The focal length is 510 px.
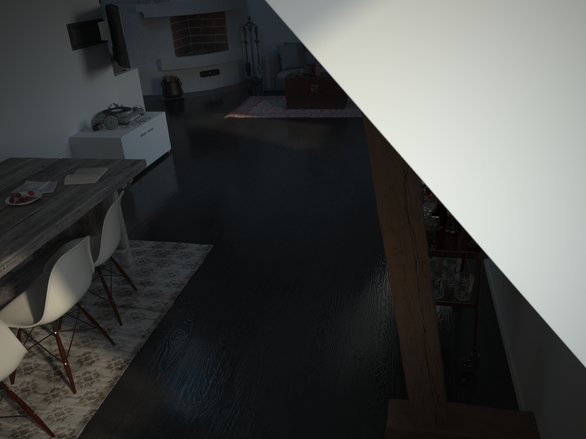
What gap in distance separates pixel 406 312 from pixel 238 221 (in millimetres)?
2694

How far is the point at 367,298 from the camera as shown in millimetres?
3302

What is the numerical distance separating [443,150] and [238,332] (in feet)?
8.03

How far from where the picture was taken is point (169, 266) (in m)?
3.80

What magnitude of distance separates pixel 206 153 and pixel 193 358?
3756mm

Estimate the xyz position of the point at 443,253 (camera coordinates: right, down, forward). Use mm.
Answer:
(700, 158, 2354)

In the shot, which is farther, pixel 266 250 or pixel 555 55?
pixel 266 250

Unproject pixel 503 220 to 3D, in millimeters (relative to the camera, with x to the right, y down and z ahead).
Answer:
(348, 2, 839)

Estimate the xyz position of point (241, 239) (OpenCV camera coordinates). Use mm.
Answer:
(-423, 161, 4143)

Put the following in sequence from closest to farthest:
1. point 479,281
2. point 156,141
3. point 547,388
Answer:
point 547,388 → point 479,281 → point 156,141

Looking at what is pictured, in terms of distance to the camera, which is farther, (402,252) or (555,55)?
(402,252)

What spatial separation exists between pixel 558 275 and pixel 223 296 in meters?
2.74

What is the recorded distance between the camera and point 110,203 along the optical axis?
3.60 m

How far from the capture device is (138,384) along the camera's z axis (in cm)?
271

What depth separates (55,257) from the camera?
3.17 m

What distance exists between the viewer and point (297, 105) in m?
7.96

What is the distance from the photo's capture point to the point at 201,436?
2377 millimetres

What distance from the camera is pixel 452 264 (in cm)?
270

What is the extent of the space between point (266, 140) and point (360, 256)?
3.21 m

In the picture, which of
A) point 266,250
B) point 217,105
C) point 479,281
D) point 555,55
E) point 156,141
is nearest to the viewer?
point 555,55

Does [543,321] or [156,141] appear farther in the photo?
[156,141]

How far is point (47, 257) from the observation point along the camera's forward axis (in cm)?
353

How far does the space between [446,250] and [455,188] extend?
1647 mm
